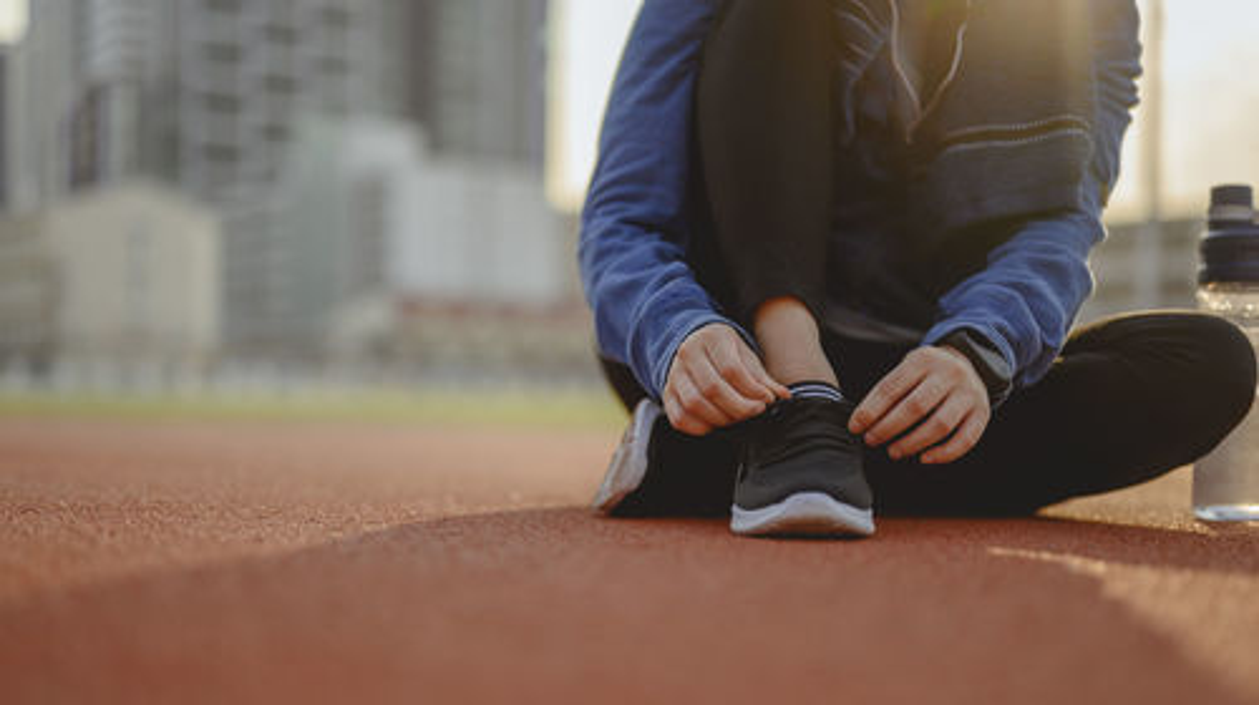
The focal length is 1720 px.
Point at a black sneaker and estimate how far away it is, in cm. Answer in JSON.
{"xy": [801, 474], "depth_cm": 117.2}
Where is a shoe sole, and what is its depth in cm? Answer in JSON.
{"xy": [804, 517], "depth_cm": 116.6}
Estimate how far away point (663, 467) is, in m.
1.336
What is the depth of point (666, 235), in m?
1.373
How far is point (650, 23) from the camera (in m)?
1.429
